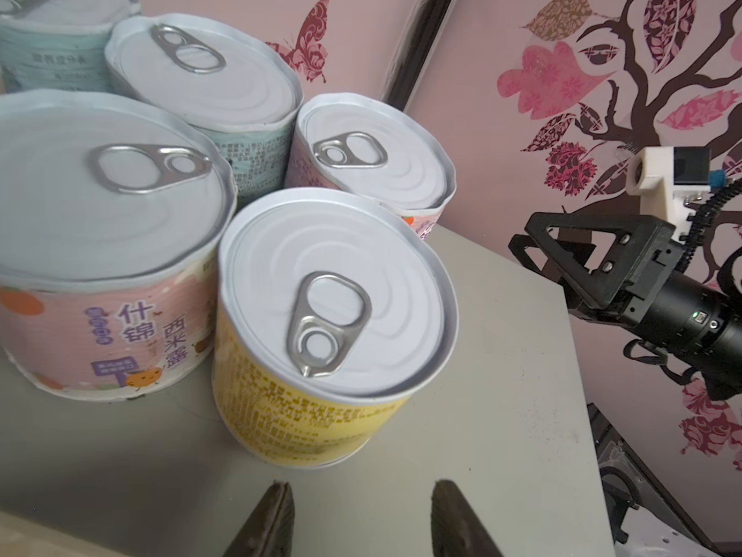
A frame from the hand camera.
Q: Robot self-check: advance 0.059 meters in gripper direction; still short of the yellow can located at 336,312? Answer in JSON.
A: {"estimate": false}
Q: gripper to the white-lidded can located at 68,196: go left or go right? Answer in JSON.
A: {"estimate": "left"}
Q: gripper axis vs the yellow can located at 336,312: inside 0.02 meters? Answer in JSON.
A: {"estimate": false}
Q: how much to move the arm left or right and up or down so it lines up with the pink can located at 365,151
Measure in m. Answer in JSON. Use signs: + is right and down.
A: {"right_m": 0.005, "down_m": -0.072}
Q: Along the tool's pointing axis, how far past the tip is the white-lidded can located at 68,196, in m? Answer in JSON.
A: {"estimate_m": 0.033}
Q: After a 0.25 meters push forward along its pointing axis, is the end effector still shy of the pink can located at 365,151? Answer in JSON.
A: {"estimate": false}
